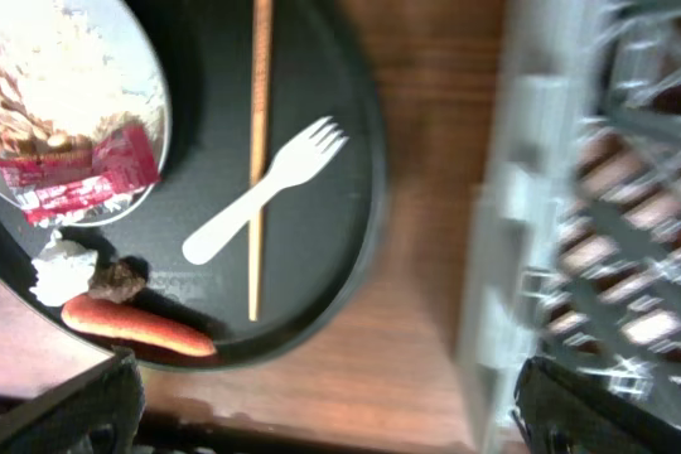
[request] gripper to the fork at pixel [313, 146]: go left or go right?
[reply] left
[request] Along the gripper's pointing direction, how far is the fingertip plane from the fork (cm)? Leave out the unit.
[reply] 19.6
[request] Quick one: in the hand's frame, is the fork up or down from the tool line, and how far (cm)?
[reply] 0.7 up
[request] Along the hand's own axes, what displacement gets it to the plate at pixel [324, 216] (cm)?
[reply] 0.6 to the left, 4.4 down, 19.9 forward
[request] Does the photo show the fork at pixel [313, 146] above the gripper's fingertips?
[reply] yes
